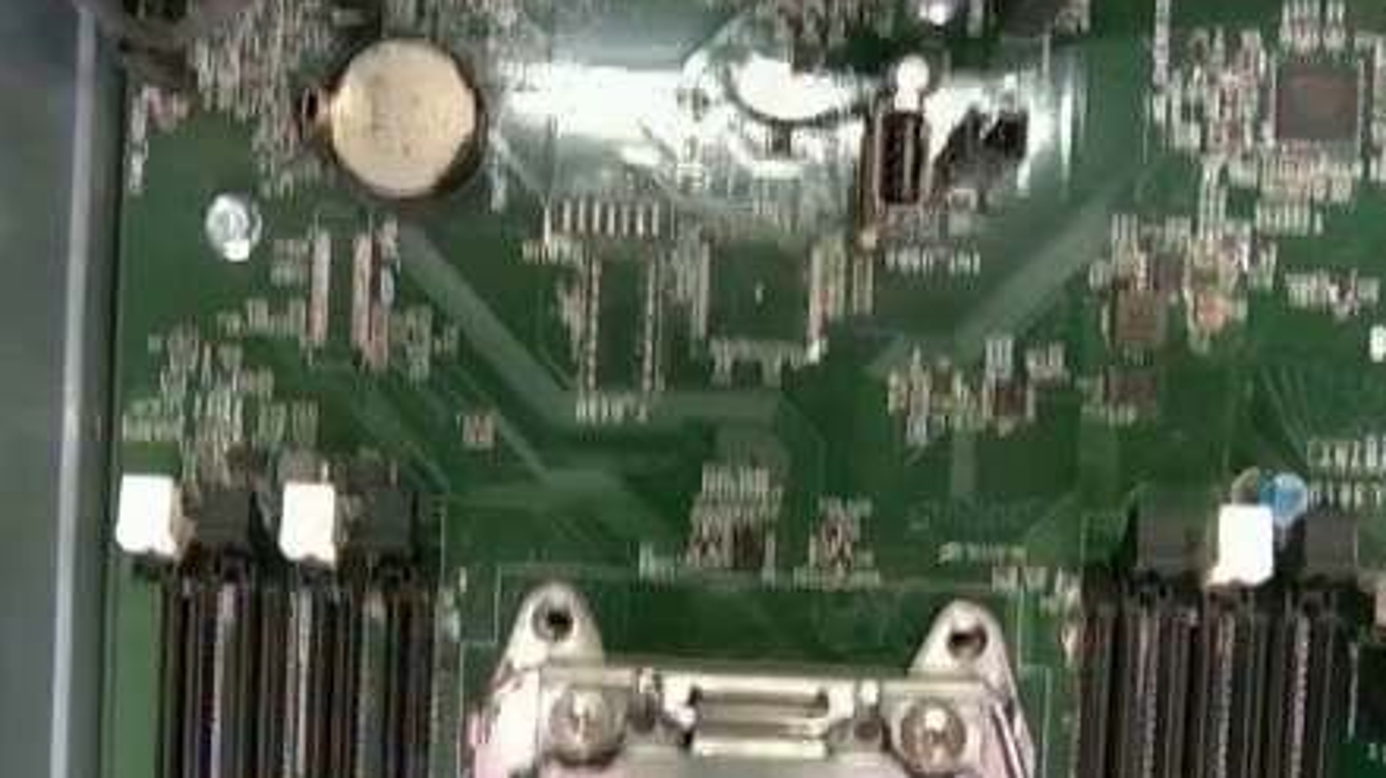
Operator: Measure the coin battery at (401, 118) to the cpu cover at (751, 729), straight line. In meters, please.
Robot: 0.093 meters.
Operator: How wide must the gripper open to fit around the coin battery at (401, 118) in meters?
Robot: 0.021 meters.
